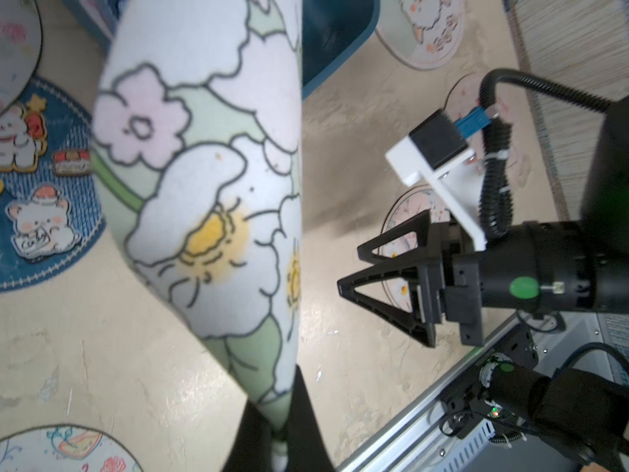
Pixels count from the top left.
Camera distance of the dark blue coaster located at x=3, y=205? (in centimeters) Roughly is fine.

approx. 19cm

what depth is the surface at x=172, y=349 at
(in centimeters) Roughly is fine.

approx. 25cm

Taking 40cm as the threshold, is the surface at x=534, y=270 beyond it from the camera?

no

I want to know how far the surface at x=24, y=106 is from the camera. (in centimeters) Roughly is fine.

approx. 20cm

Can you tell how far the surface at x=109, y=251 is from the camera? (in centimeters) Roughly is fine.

approx. 22cm

